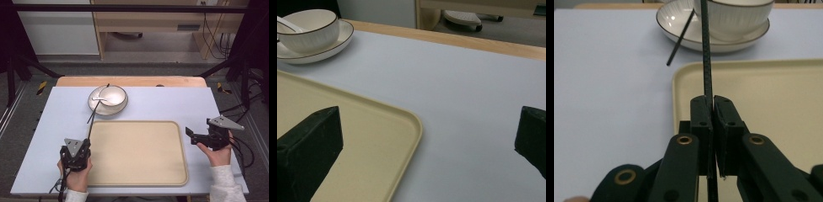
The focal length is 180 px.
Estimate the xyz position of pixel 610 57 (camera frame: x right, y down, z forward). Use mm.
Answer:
(-112, -63, 263)

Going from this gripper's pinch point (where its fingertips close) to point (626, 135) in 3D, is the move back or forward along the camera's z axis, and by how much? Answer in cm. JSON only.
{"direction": "forward", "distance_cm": 6.1}

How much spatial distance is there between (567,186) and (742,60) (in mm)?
247

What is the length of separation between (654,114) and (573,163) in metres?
0.082

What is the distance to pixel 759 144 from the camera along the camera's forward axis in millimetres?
68

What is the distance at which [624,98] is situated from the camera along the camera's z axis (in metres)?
0.208

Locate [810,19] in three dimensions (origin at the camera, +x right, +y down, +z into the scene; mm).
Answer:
(254, -171, 374)

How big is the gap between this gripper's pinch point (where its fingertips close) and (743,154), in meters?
0.046

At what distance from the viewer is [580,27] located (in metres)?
0.323

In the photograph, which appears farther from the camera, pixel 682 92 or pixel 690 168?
pixel 682 92

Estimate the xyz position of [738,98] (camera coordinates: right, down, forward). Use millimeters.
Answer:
(57, -2, 208)

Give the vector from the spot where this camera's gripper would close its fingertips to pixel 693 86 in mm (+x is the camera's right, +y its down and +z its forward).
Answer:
(-5, -25, 107)

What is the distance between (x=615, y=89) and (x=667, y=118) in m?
0.077

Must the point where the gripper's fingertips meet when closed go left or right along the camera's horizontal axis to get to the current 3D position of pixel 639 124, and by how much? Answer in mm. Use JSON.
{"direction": "left", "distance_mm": 61}

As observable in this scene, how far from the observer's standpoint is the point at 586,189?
0.463 ft

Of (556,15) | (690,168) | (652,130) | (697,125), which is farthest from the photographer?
(556,15)

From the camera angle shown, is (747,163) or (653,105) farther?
(653,105)

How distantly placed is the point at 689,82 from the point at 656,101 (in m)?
0.048

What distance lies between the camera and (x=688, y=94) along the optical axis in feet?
0.692

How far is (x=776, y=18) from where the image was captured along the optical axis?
371mm

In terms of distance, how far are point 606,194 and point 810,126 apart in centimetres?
20.0

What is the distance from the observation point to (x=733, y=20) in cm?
23.2

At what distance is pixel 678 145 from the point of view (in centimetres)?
6.8

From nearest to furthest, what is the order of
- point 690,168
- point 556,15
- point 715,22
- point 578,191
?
1. point 690,168
2. point 578,191
3. point 715,22
4. point 556,15

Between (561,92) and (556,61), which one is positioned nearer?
(561,92)

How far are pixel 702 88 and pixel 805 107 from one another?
0.390 feet

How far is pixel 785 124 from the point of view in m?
0.186
